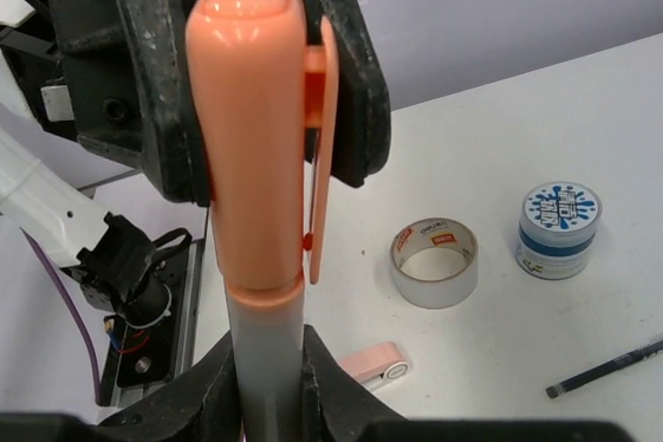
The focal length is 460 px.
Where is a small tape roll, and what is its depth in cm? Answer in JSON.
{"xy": [437, 232], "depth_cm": 49.0}
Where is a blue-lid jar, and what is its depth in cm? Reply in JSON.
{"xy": [560, 212], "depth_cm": 40.6}
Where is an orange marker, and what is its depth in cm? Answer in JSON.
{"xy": [264, 86], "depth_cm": 5.5}
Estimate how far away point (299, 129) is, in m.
0.06
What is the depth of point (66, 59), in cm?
11.2
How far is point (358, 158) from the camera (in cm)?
6.8
